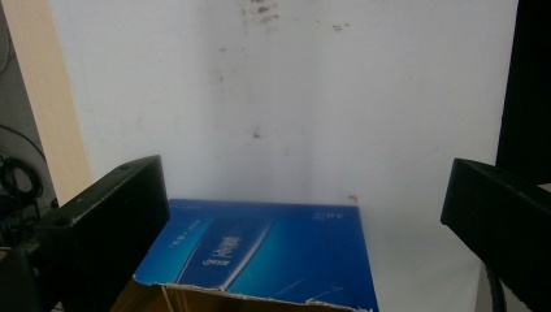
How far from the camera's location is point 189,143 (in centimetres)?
35.3

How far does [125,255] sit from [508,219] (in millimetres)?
99

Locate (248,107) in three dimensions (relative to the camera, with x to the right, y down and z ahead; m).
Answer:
(-0.031, -0.057, 0.327)

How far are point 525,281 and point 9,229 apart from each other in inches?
75.16

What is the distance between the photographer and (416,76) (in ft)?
0.940

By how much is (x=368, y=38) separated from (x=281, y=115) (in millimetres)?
120

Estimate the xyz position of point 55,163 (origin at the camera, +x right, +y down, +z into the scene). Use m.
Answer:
(-0.336, 0.010, 0.426)

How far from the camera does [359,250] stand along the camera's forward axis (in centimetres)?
24.5

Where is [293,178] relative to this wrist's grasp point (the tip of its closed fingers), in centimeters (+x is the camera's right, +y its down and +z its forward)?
(1.1, 1.9, 22.6)

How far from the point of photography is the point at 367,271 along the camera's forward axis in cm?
21.8

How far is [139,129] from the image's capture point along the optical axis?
1.186 ft

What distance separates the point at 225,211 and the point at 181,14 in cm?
22.9

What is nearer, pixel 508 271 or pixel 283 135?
pixel 508 271

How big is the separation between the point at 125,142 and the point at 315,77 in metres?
0.258

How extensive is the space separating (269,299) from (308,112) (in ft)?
0.645

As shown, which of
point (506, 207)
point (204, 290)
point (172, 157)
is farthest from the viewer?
point (172, 157)

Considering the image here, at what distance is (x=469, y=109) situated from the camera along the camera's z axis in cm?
28.6

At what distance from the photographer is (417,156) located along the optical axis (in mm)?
306

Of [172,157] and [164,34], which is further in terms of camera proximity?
[172,157]

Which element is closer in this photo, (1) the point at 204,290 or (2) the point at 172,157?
(1) the point at 204,290

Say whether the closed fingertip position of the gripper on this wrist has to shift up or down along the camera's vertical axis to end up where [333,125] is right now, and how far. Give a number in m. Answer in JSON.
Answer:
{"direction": "up", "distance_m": 0.042}

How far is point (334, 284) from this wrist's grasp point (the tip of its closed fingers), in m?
0.129

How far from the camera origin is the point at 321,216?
0.311 m

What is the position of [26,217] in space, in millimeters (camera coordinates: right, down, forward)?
(-1224, 302, 1375)

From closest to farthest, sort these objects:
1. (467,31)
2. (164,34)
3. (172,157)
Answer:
1. (467,31)
2. (164,34)
3. (172,157)

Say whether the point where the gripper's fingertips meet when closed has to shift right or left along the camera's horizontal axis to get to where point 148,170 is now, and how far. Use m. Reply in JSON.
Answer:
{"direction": "left", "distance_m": 0.049}

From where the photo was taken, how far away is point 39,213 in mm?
1359
